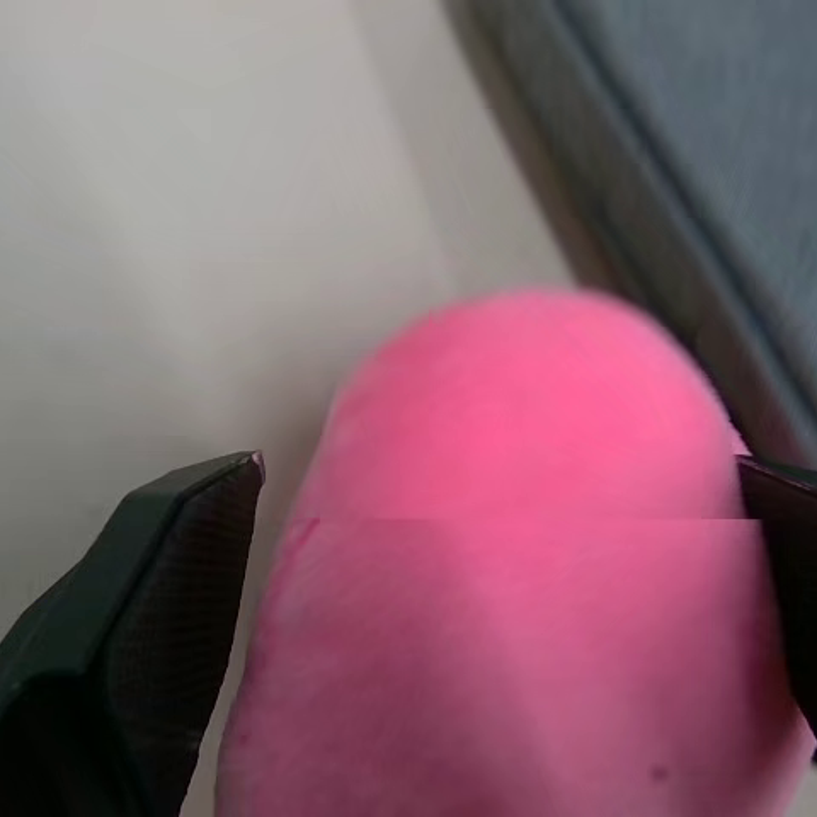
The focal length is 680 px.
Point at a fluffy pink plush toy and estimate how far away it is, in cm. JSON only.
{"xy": [518, 620], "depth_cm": 6.5}
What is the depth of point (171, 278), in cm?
11.8
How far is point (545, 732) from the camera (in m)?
0.061
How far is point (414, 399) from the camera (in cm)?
8.0
